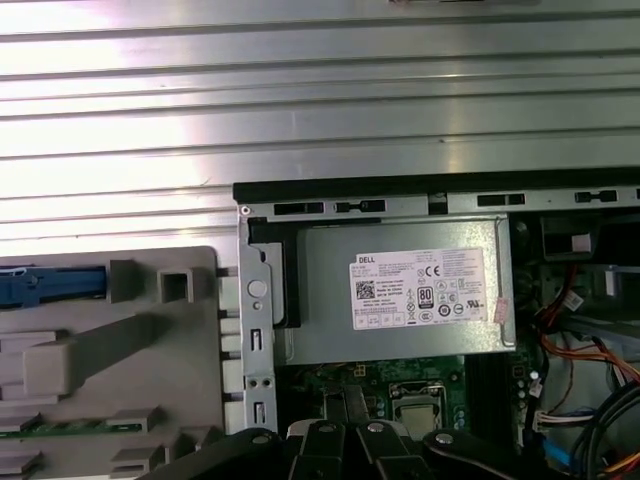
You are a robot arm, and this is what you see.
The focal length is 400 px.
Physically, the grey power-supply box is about 4.7 inches in length.
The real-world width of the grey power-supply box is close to 3.0 inches.
